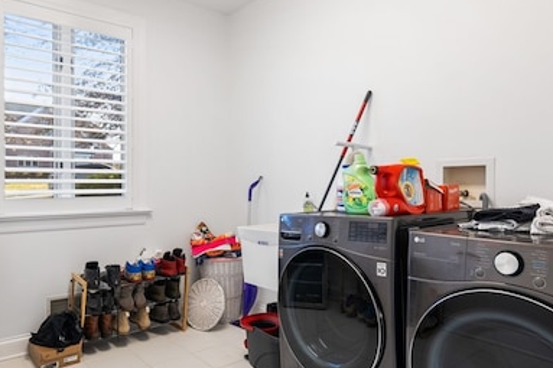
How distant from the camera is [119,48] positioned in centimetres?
304

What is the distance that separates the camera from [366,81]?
8.29 ft

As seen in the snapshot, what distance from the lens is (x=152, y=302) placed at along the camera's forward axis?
114 inches

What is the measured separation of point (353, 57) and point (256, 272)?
60.1 inches

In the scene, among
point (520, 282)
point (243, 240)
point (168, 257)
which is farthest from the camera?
point (168, 257)

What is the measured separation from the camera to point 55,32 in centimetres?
276

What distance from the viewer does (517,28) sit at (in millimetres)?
1904

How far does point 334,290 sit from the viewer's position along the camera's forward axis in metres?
1.68

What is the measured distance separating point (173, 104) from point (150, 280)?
1.48 metres

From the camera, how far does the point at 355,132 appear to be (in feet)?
8.44

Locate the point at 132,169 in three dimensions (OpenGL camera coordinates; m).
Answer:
(-1.16, 0.11, -3.07)

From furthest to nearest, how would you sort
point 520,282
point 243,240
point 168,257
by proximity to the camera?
point 168,257
point 243,240
point 520,282

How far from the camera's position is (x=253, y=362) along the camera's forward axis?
2.34 meters

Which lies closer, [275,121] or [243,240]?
[243,240]

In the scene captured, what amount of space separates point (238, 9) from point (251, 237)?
224 cm

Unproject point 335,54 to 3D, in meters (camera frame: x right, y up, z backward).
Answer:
(0.39, 0.88, -2.71)

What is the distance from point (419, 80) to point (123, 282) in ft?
7.70

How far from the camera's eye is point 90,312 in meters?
2.51

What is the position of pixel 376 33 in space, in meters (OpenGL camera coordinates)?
(0.61, 0.93, -2.48)

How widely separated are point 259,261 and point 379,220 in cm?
108

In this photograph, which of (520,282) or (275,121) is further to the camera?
(275,121)

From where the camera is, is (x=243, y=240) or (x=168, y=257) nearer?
(x=243, y=240)

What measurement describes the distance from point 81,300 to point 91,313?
0.36ft
